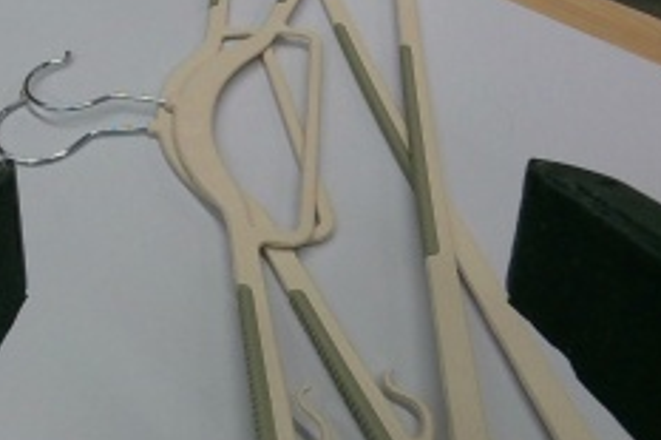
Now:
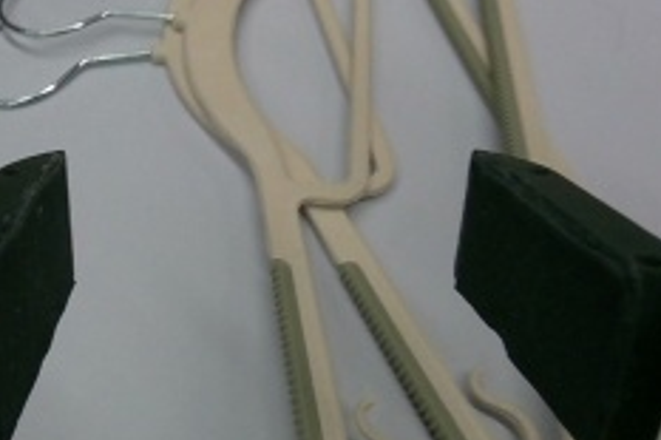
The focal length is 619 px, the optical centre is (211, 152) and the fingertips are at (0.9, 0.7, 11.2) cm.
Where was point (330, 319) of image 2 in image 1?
[280, 330]
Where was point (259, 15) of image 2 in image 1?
[233, 103]
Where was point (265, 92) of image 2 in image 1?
[236, 161]
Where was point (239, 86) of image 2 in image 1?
[216, 156]
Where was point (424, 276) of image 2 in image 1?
[353, 303]
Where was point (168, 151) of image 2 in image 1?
[158, 203]
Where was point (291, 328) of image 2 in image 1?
[250, 334]
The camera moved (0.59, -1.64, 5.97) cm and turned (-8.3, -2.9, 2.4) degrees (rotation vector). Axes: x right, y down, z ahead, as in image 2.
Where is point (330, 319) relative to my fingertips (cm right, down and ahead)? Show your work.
Same point in image 1: (280, 330)
Lens distortion: small
With the camera's turn undone = (280, 330) rotated by (8.3, 2.9, -2.4) degrees = (315, 233)
Shift in y = 233 - 319 = -86 px
Pixels from centre = 233 - 152 = 81 px
Depth = (focal length * move down - pixels from centre * move ahead) / shift = (619 * (-1.64) - 81 * 5.97) / (-86) = (-1015.16 - 483.57) / (-86) = -1498.73 / (-86) = 17.4 cm
Right of the camera = (x - centre x) * depth / focal length = (330 - 211) * 17.4 / 619 = 3.3 cm
Down from the camera = (y - centre y) * depth / focal length = (319 - 152) * 17.4 / 619 = 4.7 cm
From the fingertips = (right, down, depth) - fingertips = (3.3, 4.7, 17.4) - (0.9, 0.7, 11.2) = (2.4, 4.0, 6.2) cm
Between the fingers? no
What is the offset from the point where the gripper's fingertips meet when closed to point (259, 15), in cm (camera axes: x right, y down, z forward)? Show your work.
Same point in image 1: (233, 103)
Lens distortion: small
With the camera's turn undone = (233, 103) rotated by (8.3, 2.9, -2.4) degrees = (261, 9)
Shift in y = 9 - 15 = -6 px, too small to triangulate
Depth ~ 25.6 cm
Right of the camera = (x - centre x) * depth / focal length = (259 - 211) * 25.6 / 619 = 2.0 cm
Down from the camera = (y - centre y) * depth / focal length = (15 - 152) * 25.6 / 619 = -5.7 cm
From the fingertips = (right, down, depth) - fingertips = (2.0, -5.7, 25.6) - (0.9, 0.7, 11.2) = (1.1, -6.4, 14.4) cm
Between the fingers? no
